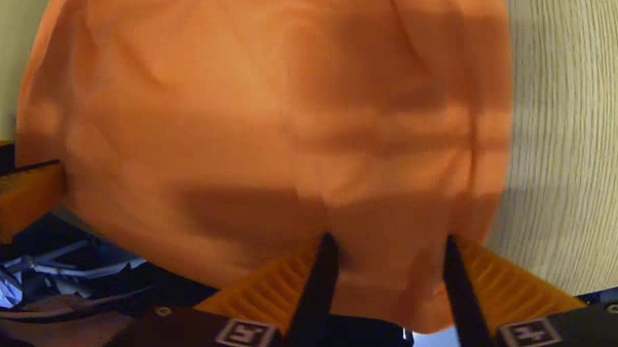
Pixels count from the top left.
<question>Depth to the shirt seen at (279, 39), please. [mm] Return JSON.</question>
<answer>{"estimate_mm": 133}</answer>
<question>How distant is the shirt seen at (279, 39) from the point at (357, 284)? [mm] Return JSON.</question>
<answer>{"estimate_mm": 134}</answer>
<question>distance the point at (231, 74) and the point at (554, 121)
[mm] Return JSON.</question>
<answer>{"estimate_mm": 145}</answer>
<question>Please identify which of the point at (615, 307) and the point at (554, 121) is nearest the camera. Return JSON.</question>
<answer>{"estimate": "point at (615, 307)"}</answer>
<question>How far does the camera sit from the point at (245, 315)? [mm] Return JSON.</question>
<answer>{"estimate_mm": 98}</answer>
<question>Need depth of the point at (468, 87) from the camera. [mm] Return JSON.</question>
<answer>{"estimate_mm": 117}</answer>
